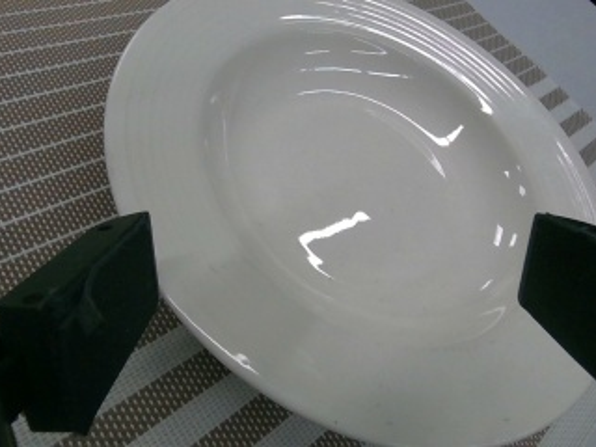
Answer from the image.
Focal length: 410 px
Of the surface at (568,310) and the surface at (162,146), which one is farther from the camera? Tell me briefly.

The more distant is the surface at (162,146).

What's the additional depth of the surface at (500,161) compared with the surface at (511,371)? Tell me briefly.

Just about 6.7 cm.

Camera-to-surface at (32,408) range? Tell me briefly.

The surface at (32,408) sits about 6.2 cm away.

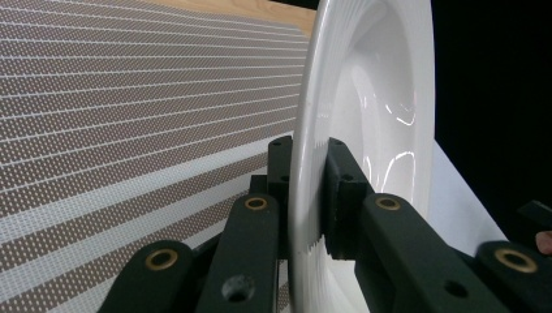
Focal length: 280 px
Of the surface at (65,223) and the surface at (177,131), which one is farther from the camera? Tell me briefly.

The more distant is the surface at (177,131).

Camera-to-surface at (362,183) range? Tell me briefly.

The surface at (362,183) sits about 7.9 cm away.

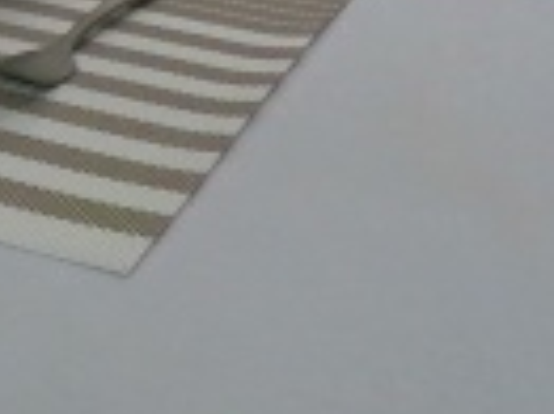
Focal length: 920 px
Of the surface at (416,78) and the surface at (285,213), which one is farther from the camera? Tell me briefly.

The more distant is the surface at (416,78).

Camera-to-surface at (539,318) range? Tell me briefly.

The surface at (539,318) sits about 21.1 cm away.

